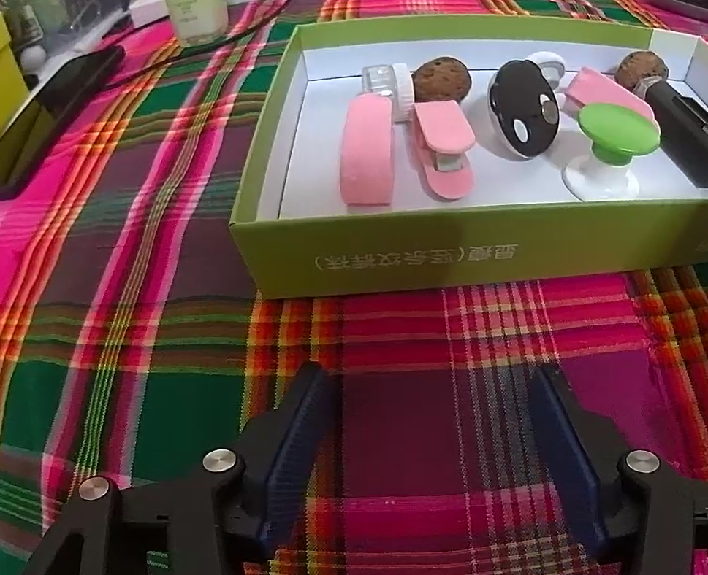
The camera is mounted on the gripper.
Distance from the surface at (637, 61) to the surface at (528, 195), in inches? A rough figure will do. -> 4 inches
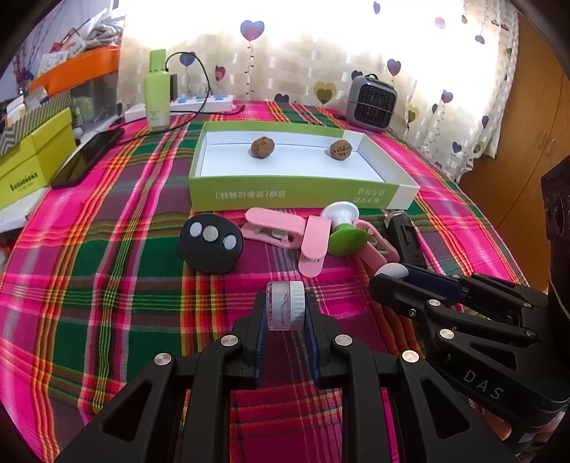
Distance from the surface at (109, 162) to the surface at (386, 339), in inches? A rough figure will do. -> 15 inches
